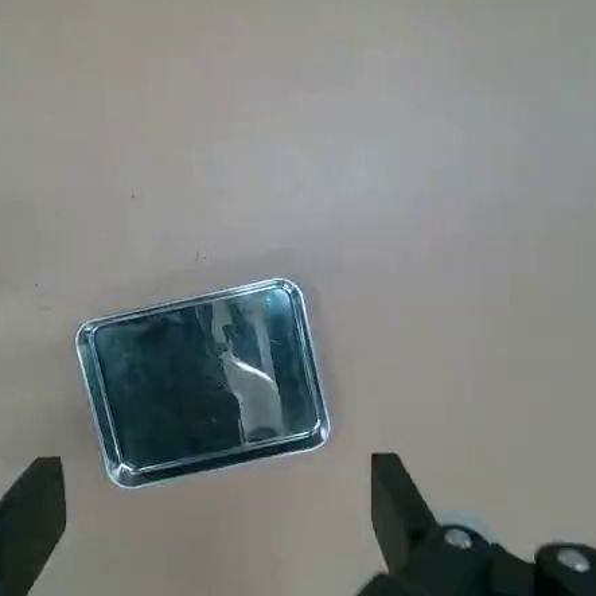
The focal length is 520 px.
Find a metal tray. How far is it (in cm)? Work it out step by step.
Position in the image: (202, 384)
Endpoints: (92, 406), (315, 359)
Size in the image = √((315 - 92)² + (406 - 359)²) = 228 px
True size ≈ 26.7 cm
Depth = focal length × true size / size in the image = 520 × 26.7 / 228 = 60.9 cm
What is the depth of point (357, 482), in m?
0.620
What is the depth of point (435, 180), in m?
0.599
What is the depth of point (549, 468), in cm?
61.7
